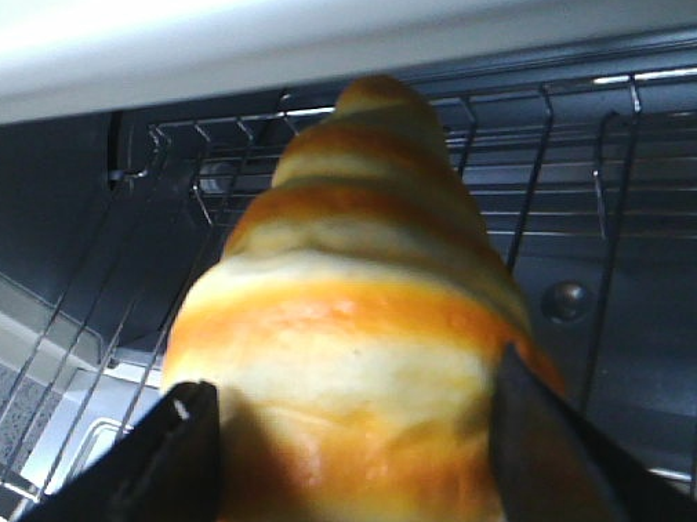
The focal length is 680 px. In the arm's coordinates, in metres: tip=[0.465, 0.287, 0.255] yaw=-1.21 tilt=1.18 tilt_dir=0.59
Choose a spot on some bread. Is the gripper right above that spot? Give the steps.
Bread: pixel (354, 318)
Going straight down, the gripper lands at: (357, 427)
Error right in the image: about 0.011 m
Error up in the image: about 0.006 m
Image right, in the arm's axes = (cos(yaw), sin(yaw)) = (cos(-1.21), sin(-1.21)) = (0.353, -0.936)
Image up, in the arm's axes = (-sin(yaw), cos(yaw)) = (0.936, 0.353)
Move = error right * image right + error up * image up = 0.011 * (0.353, -0.936) + 0.006 * (0.936, 0.353) = (0.009, -0.008) m
Target = tip + move = (0.465, 0.287) + (0.009, -0.008) = (0.474, 0.279) m
Distance to move = sqrt(0.009^2 + (-0.008)^2) = 0.012 m
Lined up (within 0.02 m)? 0.012 < 0.02, so yes
